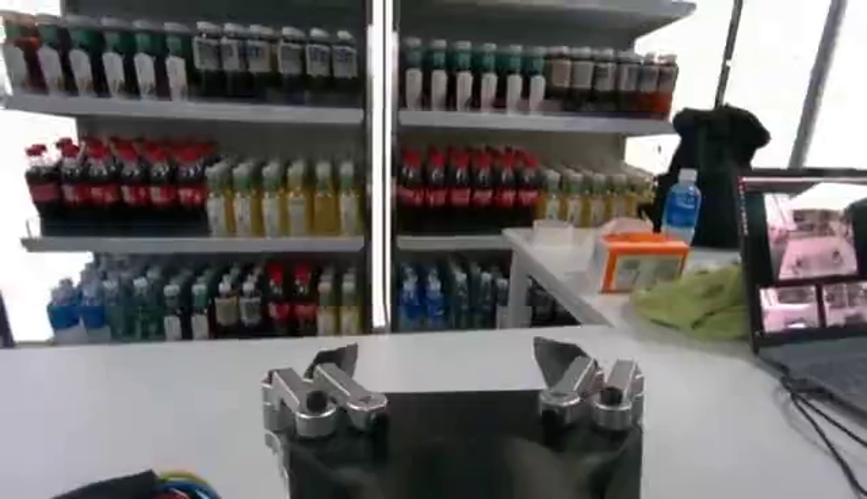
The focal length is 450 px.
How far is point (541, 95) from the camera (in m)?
1.321
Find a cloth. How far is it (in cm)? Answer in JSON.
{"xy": [696, 304], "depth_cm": 64.5}
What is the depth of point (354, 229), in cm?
131.0
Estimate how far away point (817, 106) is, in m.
2.071
